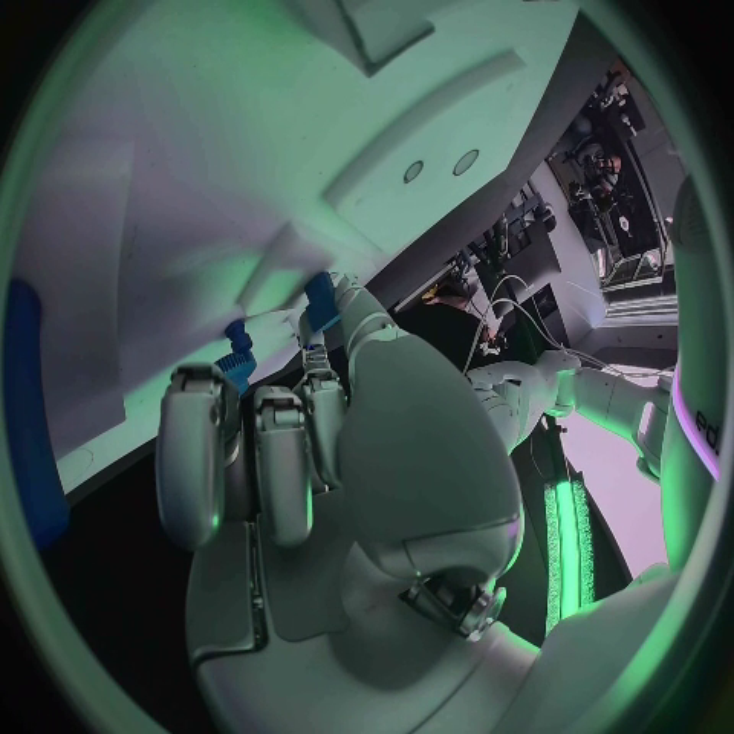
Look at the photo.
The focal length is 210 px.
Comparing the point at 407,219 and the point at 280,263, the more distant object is the point at 407,219.
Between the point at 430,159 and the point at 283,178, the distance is 0.07 metres.
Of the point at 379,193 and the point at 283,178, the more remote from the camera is the point at 379,193.
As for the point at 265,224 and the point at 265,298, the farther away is the point at 265,298.
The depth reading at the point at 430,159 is 0.08 metres.
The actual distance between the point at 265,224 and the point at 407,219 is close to 0.11 metres.
